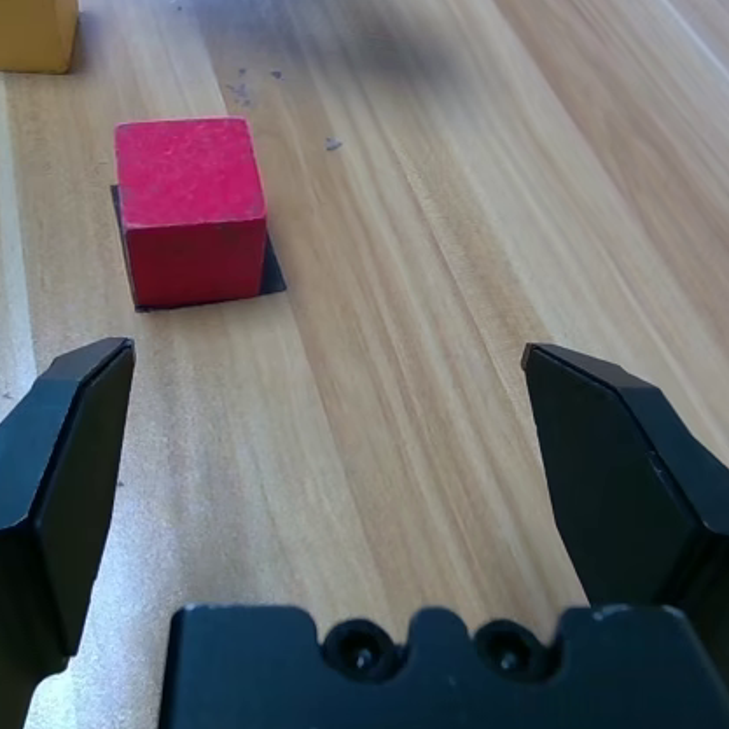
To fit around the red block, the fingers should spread 4.0 centimetres.
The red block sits 19.4 centimetres from the camera.
